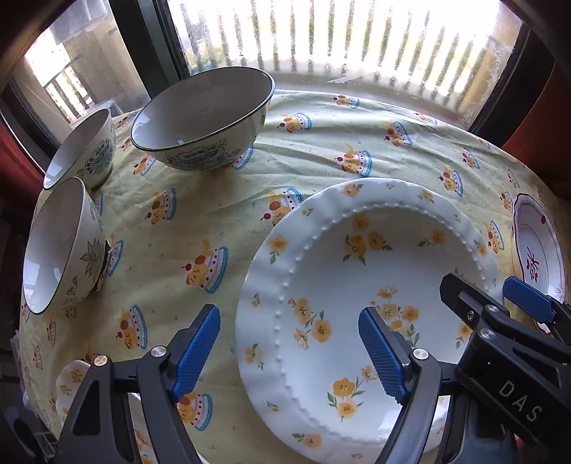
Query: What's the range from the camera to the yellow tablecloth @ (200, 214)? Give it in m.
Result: The depth is 0.178 metres.
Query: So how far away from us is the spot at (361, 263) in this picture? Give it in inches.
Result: Roughly 5.9 inches from the viewpoint.
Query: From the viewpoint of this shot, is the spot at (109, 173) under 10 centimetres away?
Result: No
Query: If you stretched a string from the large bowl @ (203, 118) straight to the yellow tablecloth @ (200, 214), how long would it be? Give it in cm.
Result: My estimate is 10.0 centimetres.
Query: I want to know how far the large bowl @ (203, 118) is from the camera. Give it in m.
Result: Its depth is about 0.177 metres.
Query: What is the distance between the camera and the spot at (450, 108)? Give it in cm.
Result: Maybe 125.4 centimetres.
